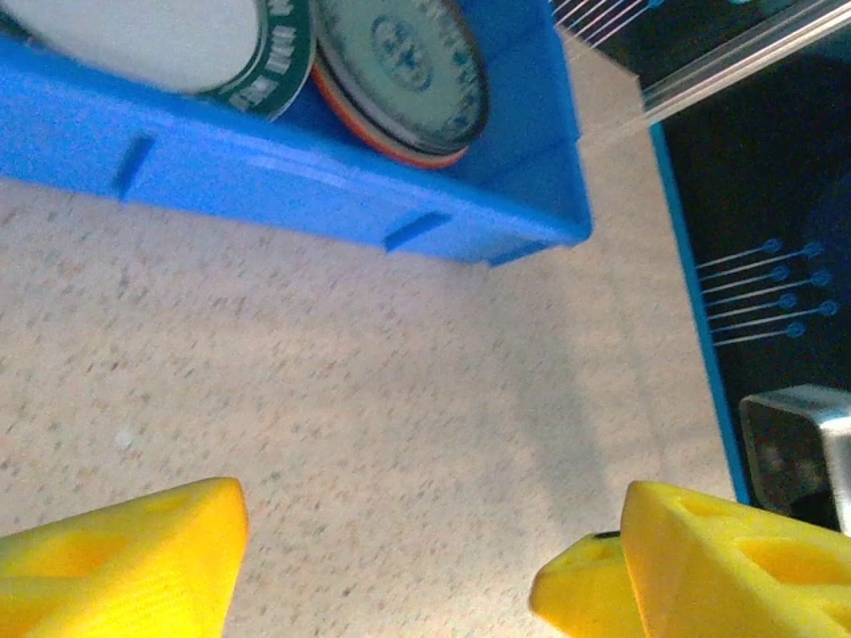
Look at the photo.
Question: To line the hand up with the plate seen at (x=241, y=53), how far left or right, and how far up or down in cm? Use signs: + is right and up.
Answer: -10.4, 7.4

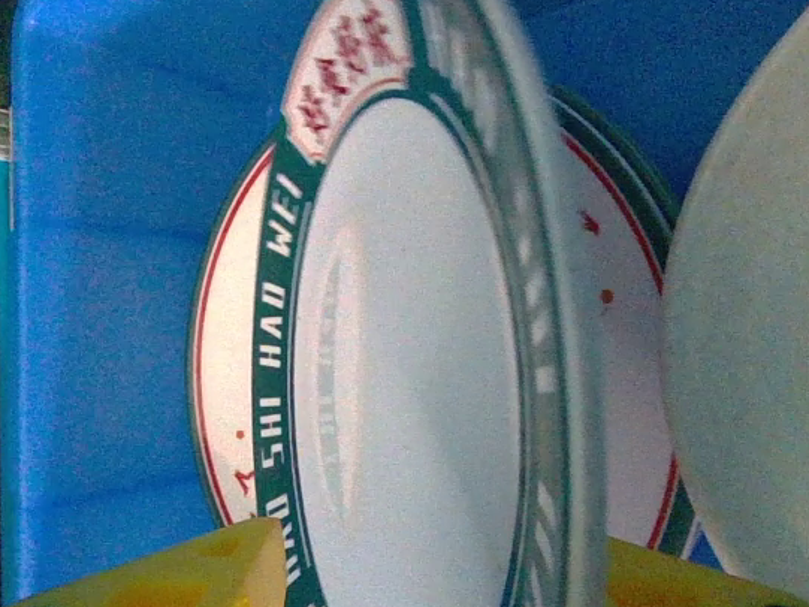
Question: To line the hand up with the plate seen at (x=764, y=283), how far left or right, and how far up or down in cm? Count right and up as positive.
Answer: 6.5, 3.4

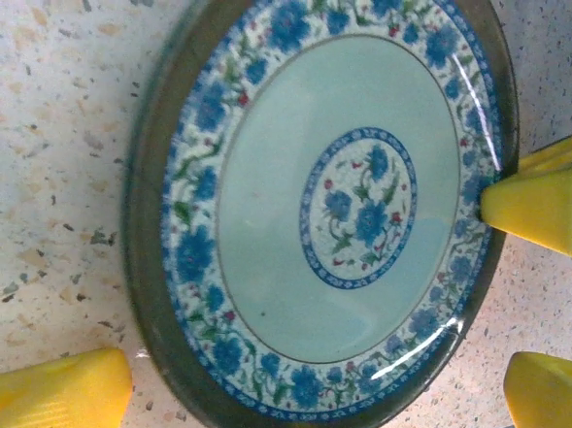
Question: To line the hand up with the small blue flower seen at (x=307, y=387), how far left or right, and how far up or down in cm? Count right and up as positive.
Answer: -0.3, -3.2

